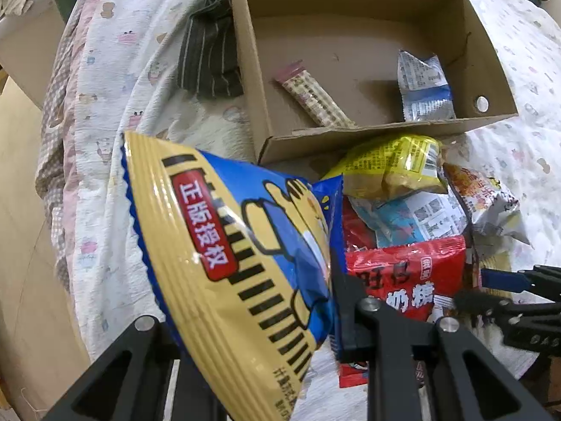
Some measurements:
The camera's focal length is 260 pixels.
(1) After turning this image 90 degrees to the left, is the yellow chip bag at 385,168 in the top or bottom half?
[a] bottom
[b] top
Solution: b
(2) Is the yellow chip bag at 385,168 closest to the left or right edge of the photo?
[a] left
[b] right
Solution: b
